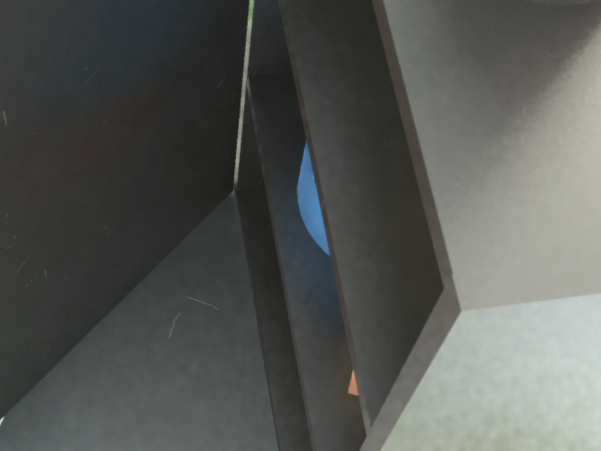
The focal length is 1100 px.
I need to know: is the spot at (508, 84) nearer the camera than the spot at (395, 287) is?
Yes

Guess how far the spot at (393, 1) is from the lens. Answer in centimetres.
32.2 centimeters

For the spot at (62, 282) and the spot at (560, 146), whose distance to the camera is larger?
The spot at (62, 282)

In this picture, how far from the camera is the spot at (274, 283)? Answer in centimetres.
73.0 centimeters

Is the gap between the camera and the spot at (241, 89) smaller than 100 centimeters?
Yes

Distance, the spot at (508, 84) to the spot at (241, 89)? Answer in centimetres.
35.8 centimeters

